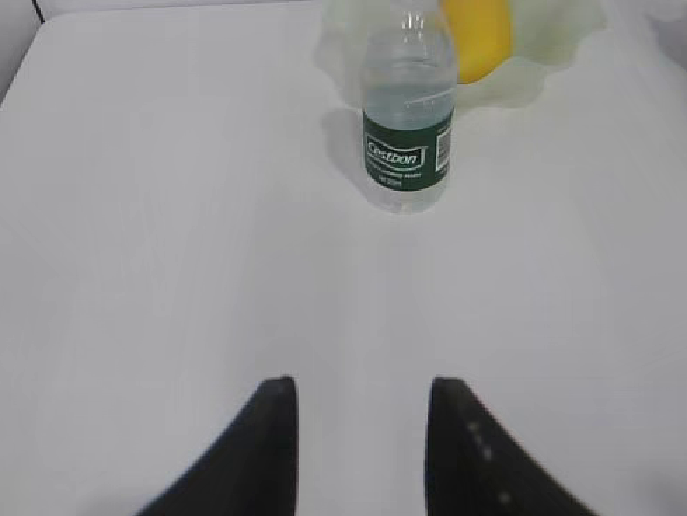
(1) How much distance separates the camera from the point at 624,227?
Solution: Roughly 457 mm.
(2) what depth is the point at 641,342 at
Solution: Looks like 401 mm.
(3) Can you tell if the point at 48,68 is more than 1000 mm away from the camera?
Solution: no
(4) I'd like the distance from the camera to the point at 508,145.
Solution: Maybe 517 mm.
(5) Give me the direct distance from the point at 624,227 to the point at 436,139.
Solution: Best guess: 141 mm.
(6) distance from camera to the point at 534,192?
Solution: About 483 mm from the camera.
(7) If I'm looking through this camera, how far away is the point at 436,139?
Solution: I'd say 429 mm.
